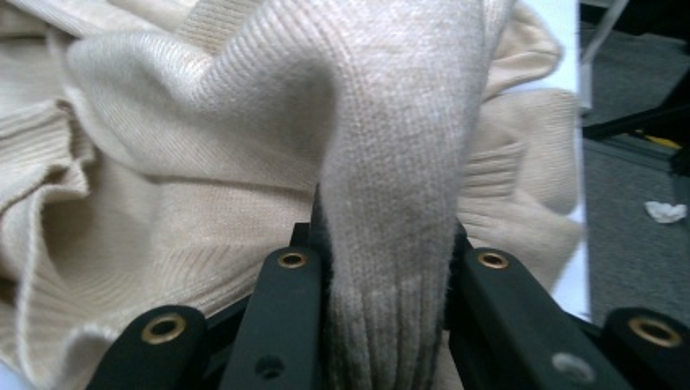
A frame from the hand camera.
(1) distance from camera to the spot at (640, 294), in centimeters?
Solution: 86.3 cm
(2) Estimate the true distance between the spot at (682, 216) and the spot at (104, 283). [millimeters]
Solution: 1347 mm
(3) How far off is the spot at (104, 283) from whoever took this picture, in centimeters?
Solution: 13.6 cm
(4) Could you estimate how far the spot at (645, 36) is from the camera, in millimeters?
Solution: 1662 mm
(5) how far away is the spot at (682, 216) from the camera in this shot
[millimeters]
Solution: 988 mm
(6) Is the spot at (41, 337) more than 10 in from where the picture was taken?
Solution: nope
